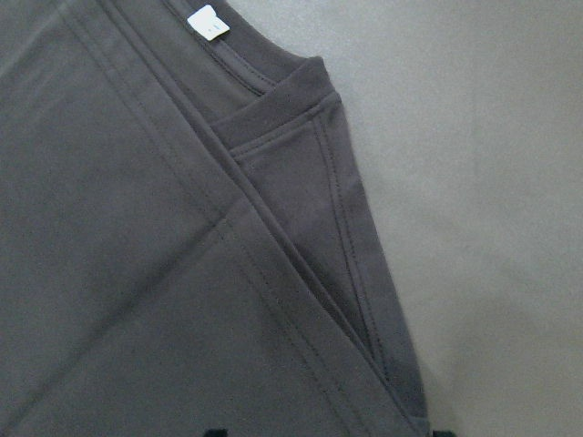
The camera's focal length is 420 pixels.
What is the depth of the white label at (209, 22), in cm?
19.3
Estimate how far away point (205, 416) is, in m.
0.177
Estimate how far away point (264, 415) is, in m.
0.171
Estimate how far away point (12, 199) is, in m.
0.215
